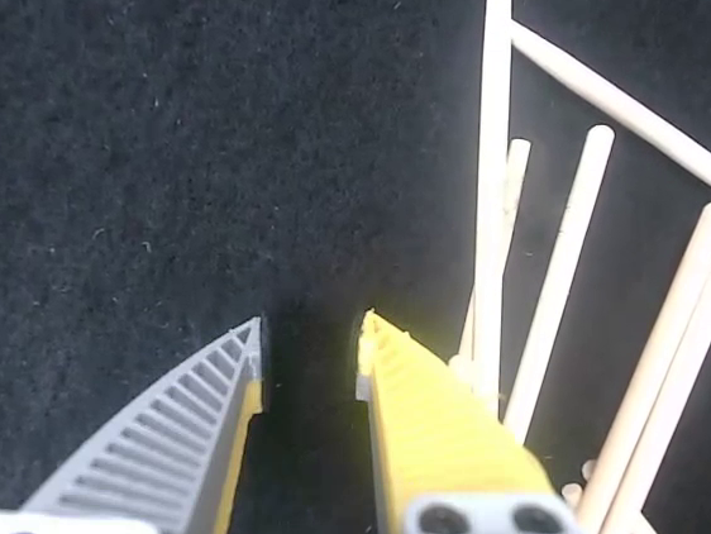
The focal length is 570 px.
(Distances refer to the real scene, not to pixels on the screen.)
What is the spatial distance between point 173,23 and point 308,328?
0.073 meters

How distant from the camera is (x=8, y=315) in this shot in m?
0.119

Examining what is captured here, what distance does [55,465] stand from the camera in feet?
0.398

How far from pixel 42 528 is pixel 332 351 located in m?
0.069

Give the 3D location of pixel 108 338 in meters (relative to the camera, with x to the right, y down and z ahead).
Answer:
(-0.053, 0.015, 0.122)

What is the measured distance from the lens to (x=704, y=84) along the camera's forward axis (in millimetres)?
140

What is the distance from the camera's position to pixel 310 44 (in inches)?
5.01

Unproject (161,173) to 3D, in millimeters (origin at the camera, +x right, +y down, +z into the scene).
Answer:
(-42, -20, 123)

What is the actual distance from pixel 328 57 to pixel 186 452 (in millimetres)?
87

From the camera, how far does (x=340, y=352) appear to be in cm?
12.9

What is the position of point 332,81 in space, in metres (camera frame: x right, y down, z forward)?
(-0.005, -0.041, 0.128)

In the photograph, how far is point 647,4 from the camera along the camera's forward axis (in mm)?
138

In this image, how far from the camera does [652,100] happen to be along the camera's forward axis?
0.452 ft

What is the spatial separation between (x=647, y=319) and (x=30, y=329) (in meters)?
0.138

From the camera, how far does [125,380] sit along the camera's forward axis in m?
0.123

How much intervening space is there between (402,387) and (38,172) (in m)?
0.088

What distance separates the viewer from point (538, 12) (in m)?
0.134

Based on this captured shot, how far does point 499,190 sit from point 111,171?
0.085m
